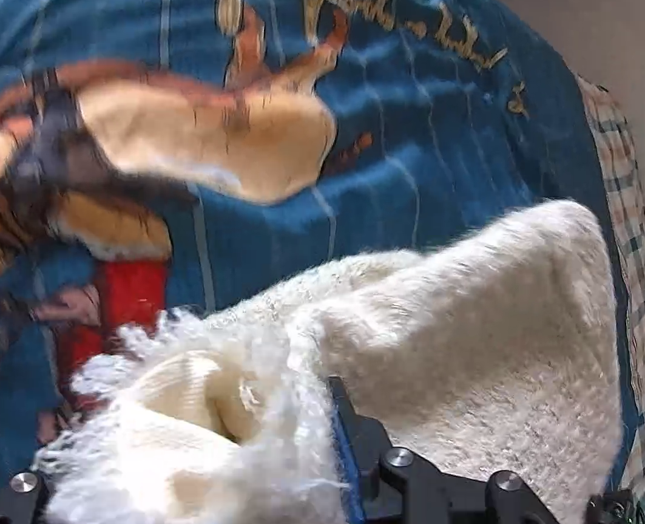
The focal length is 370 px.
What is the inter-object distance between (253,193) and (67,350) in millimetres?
111

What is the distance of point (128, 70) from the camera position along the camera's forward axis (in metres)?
0.151

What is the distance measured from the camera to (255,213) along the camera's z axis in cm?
17.3

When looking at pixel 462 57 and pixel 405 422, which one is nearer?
pixel 405 422

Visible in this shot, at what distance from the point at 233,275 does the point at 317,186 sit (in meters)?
0.070

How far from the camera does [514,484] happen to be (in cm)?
6.7

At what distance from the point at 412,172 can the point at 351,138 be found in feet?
0.172

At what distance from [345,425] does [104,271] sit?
4.37 inches

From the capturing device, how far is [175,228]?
0.496 feet

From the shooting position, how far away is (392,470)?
7.5cm

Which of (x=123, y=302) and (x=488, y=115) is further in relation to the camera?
(x=488, y=115)

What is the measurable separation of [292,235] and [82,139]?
11.1cm

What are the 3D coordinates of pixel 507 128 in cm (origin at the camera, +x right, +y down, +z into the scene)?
(20.8, -14.7, 35.6)

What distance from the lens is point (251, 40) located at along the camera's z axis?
0.195m

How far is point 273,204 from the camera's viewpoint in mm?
180

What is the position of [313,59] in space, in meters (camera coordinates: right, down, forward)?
(-0.001, -0.134, 0.220)

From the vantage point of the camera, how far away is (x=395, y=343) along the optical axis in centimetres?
14.0

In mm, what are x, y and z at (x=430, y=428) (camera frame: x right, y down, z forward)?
(50, 72, 149)

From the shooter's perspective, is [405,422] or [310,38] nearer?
[405,422]

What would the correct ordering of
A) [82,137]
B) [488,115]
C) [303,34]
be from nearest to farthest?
[82,137]
[303,34]
[488,115]

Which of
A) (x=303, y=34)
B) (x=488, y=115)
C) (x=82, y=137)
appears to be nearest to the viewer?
(x=82, y=137)

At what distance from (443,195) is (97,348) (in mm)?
239

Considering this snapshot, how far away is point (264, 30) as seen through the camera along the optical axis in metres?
0.202
